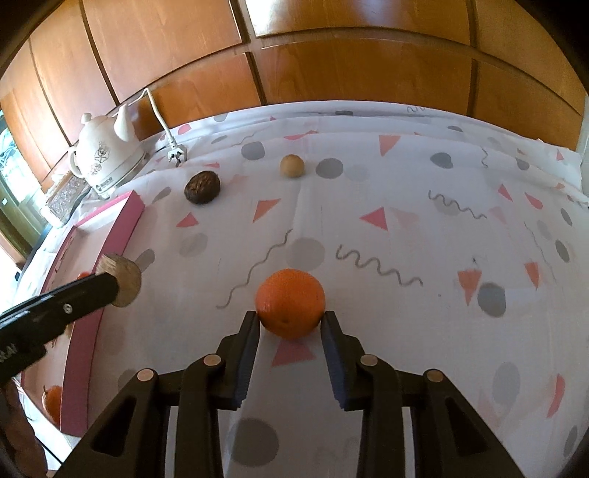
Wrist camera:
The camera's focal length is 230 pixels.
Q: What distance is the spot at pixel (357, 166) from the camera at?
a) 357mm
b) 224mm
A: b
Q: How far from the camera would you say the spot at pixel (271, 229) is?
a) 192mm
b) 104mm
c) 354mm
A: a
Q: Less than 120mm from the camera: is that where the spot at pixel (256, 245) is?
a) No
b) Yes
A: a
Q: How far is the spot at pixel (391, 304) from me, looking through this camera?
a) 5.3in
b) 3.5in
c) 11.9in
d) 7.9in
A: a
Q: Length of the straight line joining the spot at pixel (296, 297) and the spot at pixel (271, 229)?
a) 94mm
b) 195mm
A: a
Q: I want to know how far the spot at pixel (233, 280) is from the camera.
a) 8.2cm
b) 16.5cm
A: b
